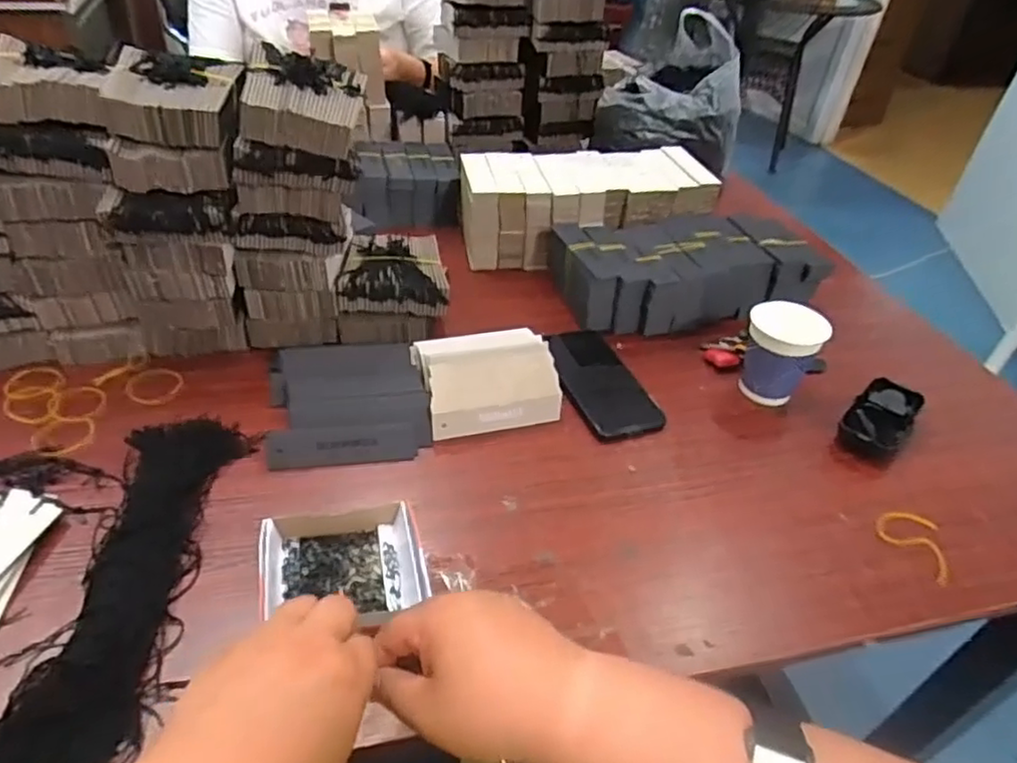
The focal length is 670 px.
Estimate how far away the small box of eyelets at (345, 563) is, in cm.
50.3
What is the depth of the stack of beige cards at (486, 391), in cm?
66.8
